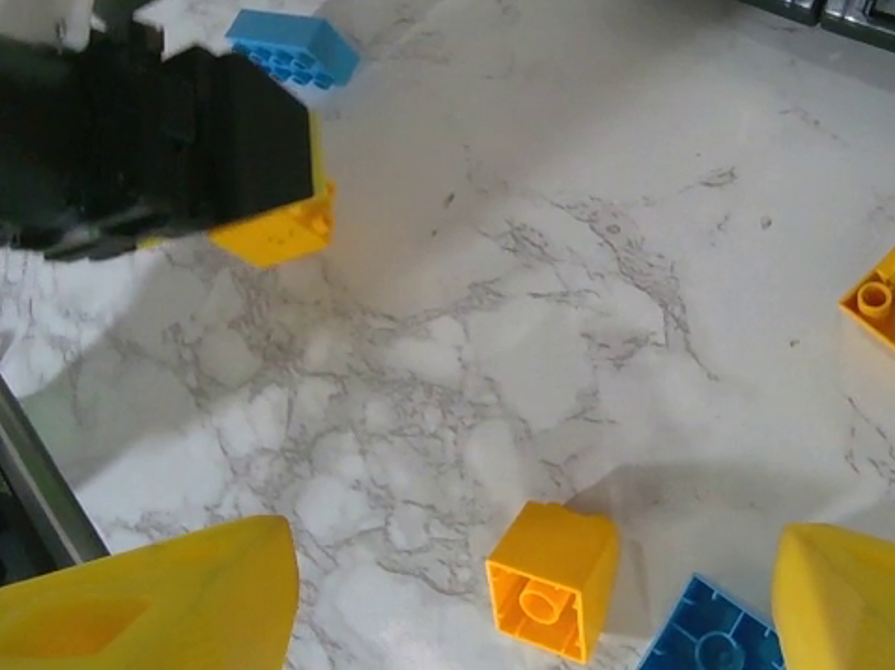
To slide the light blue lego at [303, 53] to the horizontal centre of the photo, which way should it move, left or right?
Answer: Right
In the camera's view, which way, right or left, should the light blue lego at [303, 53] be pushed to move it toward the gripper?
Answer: Right
